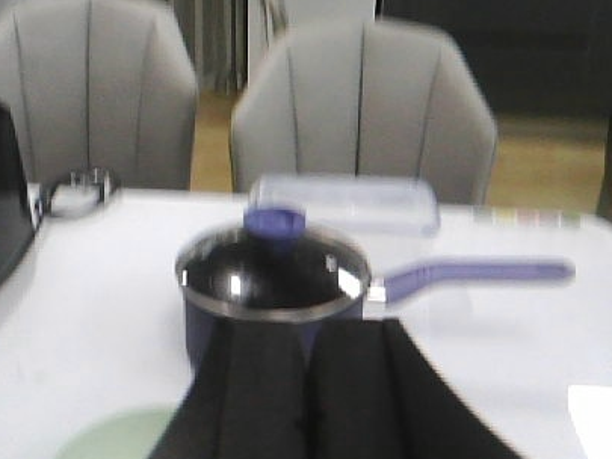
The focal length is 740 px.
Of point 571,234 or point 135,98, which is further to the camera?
point 135,98

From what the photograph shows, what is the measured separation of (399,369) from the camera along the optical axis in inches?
3.96

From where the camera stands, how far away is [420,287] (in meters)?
0.672

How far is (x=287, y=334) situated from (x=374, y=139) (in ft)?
4.567

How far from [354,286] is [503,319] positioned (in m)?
0.214

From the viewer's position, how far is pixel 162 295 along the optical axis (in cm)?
79.0

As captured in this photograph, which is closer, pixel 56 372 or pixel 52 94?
pixel 56 372

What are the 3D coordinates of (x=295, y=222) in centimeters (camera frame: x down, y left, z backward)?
(-0.6, 0.9, -64.6)

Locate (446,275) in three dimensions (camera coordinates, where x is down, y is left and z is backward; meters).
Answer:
(0.040, -0.124, -0.664)

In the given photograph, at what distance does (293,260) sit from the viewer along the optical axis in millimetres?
654

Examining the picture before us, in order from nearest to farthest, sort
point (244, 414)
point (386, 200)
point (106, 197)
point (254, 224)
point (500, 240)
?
point (244, 414), point (254, 224), point (386, 200), point (500, 240), point (106, 197)

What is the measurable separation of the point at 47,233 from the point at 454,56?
86.7cm

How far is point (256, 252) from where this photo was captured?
2.174ft

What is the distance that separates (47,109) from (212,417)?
5.492 feet

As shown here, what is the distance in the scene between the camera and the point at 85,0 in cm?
164.2

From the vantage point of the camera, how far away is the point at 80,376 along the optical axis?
0.668 meters

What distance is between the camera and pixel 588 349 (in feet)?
2.409

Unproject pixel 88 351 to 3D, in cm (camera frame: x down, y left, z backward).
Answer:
(11.2, 20.2, -69.9)

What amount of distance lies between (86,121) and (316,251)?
1149 mm

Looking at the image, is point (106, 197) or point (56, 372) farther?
point (106, 197)

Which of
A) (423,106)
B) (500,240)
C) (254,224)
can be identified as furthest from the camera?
(423,106)

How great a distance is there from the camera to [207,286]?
632 mm

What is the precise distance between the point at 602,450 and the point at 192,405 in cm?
59.6
